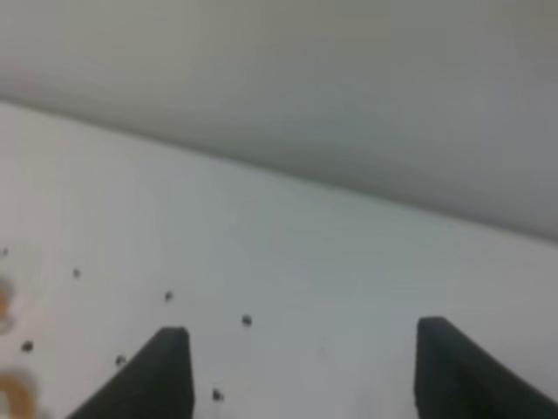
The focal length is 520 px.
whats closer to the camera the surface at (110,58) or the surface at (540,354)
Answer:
surface at (540,354)
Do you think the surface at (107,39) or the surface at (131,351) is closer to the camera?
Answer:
surface at (131,351)
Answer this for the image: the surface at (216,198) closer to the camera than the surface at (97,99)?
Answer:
yes
